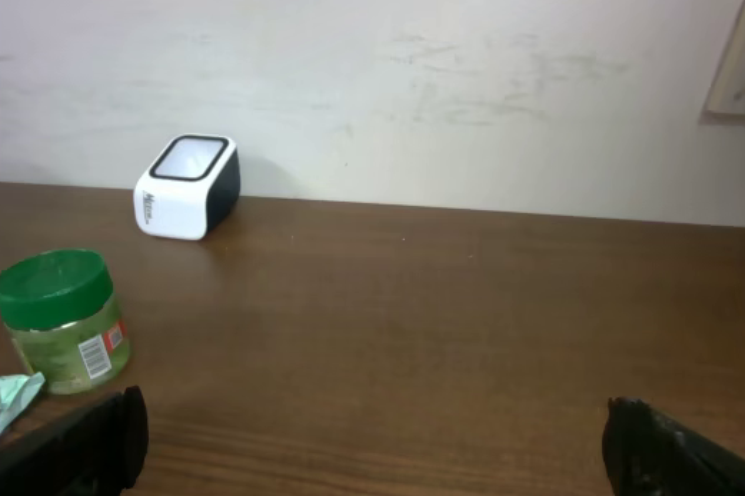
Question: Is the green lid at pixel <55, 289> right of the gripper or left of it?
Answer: left

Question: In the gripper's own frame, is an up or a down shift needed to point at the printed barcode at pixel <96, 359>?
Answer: down

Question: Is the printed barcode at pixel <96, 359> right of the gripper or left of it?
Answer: left

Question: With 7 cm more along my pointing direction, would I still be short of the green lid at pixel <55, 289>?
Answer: yes

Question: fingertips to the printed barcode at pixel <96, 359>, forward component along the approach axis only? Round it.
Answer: 7 in

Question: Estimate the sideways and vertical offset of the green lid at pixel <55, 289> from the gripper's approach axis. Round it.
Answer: left by 8 in; down by 3 in

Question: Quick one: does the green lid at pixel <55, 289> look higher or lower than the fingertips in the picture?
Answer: higher

